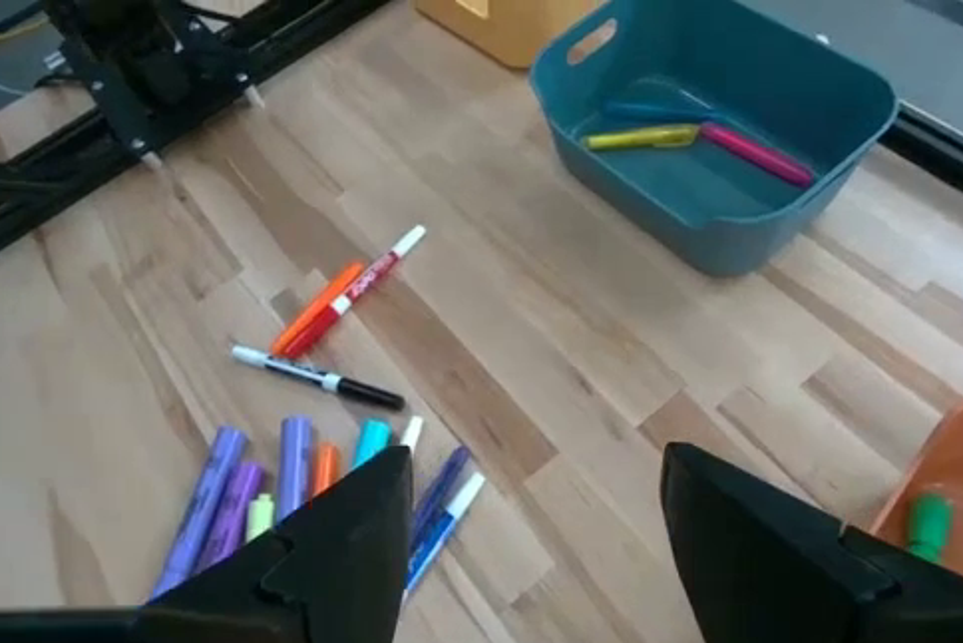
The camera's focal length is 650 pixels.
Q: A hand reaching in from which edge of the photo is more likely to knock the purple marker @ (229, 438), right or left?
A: Left
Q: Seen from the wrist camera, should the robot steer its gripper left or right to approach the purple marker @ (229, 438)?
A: Left
